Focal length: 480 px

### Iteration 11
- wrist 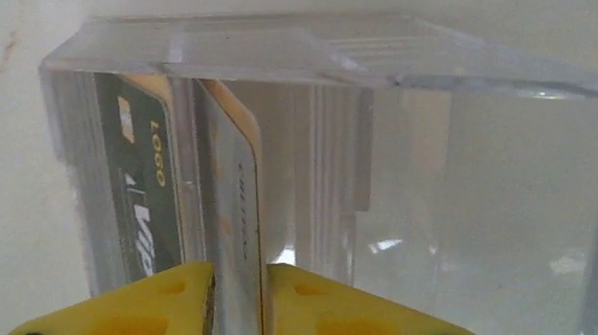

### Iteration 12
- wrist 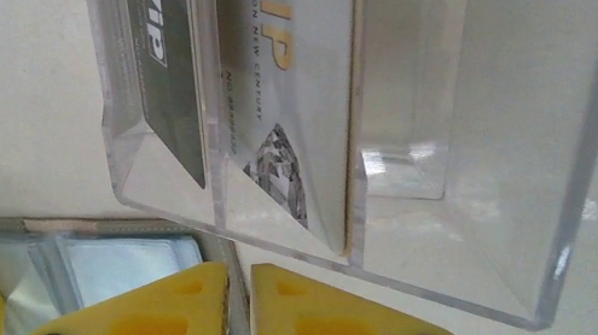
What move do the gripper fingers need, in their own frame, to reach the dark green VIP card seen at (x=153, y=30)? 2.3 centimeters to the left, 3.5 centimeters up and 5.4 centimeters forward
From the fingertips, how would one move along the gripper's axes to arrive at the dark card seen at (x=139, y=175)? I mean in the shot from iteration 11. 2.5 centimeters to the left, 0.4 centimeters up and 3.2 centimeters forward
